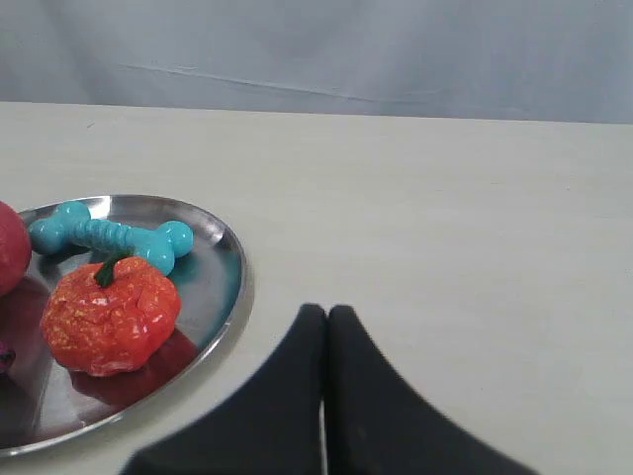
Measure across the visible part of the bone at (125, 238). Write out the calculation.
Actual span ≈ 13.9 cm
Opposite edges: (30, 223), (191, 250)
Span in pixels = √((191 − 30)² + (250 − 223)²) = 163 px
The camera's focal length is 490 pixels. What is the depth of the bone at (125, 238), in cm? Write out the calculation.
Depth = focal length × actual span / span in pixels = 490 × 13.9 / 163 = 41.8 cm
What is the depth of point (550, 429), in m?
0.288
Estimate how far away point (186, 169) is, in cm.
55.2
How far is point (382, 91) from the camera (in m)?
0.971
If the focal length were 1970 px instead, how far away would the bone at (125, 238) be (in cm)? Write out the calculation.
Depth = focal length × actual span / span in pixels = 1970 × 13.9 / 163 = 168.0 cm
